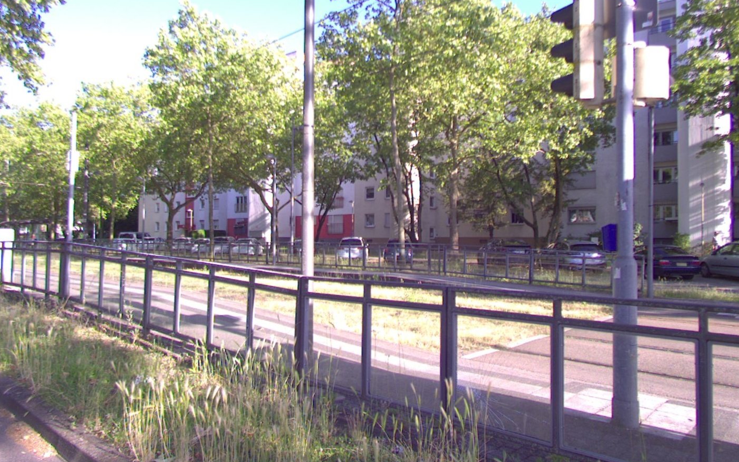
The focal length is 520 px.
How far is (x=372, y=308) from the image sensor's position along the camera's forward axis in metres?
10.2

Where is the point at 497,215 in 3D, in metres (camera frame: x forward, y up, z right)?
(40.94, 1.20, 9.97)

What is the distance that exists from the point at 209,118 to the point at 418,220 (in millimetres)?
18006

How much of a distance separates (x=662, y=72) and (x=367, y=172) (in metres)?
43.1

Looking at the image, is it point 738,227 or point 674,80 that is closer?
point 674,80

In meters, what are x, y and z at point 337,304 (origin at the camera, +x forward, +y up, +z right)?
(10.90, -1.47, -0.67)

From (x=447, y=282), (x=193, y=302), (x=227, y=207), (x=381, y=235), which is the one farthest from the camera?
(x=227, y=207)

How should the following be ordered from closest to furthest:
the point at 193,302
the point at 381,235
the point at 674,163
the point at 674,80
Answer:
the point at 674,80, the point at 193,302, the point at 674,163, the point at 381,235

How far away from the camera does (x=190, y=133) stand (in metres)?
33.1

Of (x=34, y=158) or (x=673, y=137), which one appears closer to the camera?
(x=673, y=137)

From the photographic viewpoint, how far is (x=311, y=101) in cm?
452

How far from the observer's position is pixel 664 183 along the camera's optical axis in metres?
38.7

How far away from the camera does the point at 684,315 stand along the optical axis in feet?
32.6

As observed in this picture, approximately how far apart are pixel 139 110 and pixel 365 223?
23.9m

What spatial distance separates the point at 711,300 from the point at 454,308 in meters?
6.17

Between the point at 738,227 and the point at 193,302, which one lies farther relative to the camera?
the point at 738,227

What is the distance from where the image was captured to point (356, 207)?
2187 inches

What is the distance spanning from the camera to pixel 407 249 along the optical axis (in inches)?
682

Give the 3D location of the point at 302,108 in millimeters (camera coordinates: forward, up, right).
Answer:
(4520, 1035, -579)

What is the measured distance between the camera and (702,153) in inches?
1269

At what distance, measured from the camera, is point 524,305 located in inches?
435

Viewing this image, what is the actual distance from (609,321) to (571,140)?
67.0ft

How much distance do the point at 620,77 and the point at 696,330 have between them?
18.8ft
